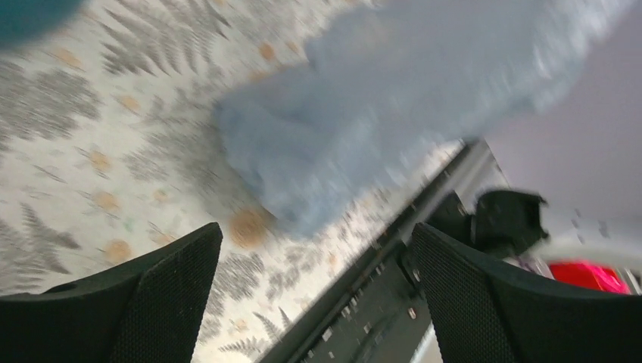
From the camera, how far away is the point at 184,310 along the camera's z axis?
0.364 ft

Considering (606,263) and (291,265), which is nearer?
(291,265)

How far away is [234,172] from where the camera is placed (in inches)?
13.45

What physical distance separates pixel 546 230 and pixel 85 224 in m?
0.469

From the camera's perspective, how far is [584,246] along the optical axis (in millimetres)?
369

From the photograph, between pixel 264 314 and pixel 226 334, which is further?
pixel 264 314

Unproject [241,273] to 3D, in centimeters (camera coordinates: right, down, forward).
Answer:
(-8.0, 8.6, 31.8)

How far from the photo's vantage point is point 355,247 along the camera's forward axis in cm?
41.3

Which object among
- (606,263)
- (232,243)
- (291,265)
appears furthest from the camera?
(606,263)

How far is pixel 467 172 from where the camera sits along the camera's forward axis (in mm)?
625

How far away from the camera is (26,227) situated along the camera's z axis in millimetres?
234

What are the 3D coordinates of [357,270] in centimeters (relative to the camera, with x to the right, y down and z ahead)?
(4.4, 10.7, 40.6)

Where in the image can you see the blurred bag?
(394, 99)

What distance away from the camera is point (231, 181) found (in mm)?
337

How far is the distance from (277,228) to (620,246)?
384mm

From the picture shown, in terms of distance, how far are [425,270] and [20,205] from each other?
283 millimetres

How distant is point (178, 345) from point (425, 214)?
17.89 inches

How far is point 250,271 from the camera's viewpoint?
1.064 feet
